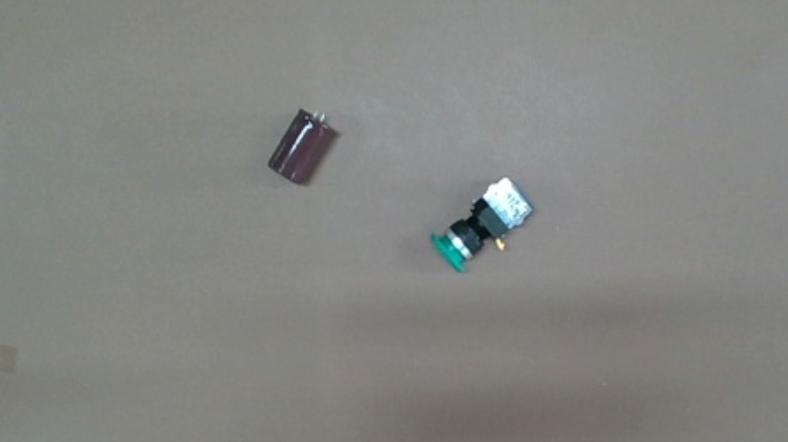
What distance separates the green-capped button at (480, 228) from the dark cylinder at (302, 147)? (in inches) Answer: 5.9 in
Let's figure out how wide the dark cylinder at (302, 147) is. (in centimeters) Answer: 3.4 cm
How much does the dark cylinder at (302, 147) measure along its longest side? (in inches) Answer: 2.2 in
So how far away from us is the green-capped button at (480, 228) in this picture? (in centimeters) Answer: 53.1 cm
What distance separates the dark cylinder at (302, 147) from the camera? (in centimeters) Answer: 52.3 cm
